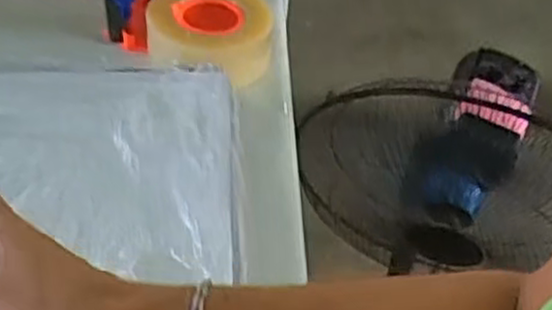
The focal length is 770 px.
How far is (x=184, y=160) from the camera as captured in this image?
680 mm

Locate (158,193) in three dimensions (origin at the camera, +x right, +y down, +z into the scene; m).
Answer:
(-0.099, 0.033, 0.651)

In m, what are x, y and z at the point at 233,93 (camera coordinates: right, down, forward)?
(-0.043, -0.061, 0.790)

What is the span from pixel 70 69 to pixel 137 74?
0.214 ft

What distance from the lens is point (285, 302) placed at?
1.306 ft

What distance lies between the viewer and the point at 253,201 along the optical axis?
0.692m

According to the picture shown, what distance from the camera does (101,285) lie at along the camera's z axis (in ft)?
1.307

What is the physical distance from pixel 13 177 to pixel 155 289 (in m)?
0.315

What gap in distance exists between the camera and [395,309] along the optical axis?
389 millimetres

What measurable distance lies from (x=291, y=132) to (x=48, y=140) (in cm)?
24.3

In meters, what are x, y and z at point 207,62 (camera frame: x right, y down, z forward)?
(-0.069, -0.091, 0.788)

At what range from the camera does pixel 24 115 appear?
72.1 cm

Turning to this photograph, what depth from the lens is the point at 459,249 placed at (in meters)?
0.938

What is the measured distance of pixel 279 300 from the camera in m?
0.399

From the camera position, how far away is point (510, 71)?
98.4 cm
